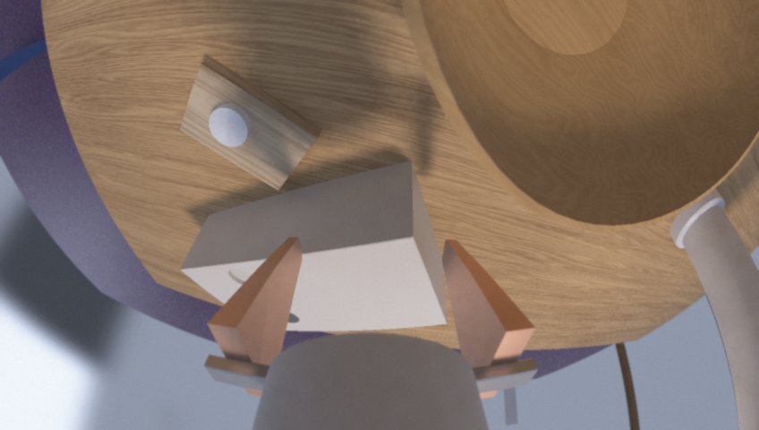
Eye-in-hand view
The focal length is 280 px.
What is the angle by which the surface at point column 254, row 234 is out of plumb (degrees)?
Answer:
0
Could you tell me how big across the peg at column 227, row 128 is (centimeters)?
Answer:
2.9
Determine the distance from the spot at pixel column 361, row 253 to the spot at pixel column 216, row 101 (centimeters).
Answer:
13.1
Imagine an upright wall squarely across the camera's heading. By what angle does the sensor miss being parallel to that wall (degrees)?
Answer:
43
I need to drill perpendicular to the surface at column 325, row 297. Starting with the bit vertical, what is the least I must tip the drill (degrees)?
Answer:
0
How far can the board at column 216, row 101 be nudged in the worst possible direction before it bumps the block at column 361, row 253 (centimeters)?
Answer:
1.1
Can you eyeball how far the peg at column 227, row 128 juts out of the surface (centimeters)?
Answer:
0.6
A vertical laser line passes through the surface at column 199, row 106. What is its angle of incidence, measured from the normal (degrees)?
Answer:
0
